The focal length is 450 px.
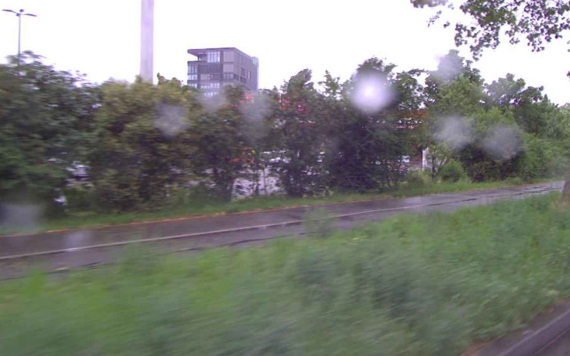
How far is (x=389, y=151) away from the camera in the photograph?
56.0 feet

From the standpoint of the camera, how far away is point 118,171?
10.3 meters

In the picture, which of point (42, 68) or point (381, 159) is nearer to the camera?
point (42, 68)

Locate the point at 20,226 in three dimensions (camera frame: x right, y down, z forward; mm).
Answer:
(-4820, 850, 8391)

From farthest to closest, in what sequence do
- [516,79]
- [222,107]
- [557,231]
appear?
[516,79]
[222,107]
[557,231]

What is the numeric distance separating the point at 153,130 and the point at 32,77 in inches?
109

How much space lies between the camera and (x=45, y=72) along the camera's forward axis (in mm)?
10233

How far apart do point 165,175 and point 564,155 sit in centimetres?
2924

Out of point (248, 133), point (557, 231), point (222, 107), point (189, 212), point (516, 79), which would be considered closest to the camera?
point (557, 231)

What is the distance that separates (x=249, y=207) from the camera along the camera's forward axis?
11.6 meters

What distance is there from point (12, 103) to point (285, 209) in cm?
655

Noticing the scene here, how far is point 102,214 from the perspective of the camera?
33.0 ft

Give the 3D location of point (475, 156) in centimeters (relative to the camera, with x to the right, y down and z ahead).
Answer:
(1064, -115, 2483)

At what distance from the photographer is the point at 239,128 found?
510 inches

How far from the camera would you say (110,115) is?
9.95 meters

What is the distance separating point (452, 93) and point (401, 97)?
14.3 feet

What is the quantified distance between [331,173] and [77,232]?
36.4 feet

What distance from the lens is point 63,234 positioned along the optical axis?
874cm

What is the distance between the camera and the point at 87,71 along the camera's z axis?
10.5 meters

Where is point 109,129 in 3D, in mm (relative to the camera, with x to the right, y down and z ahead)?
(-3965, -1067, 10212)

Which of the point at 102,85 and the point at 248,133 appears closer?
the point at 102,85

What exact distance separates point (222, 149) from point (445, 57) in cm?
2823

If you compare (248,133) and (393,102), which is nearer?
(248,133)
